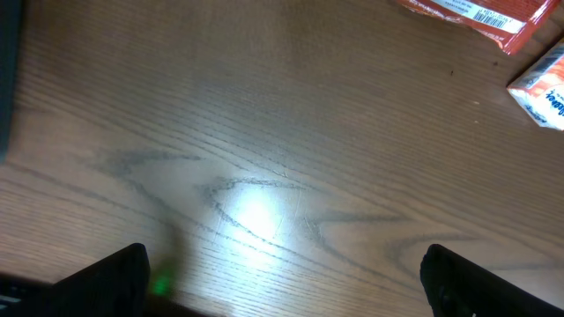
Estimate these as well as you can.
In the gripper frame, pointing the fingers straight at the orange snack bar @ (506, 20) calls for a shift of 0.176 m to the right and 0.072 m up.
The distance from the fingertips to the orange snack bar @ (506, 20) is 0.261 m.
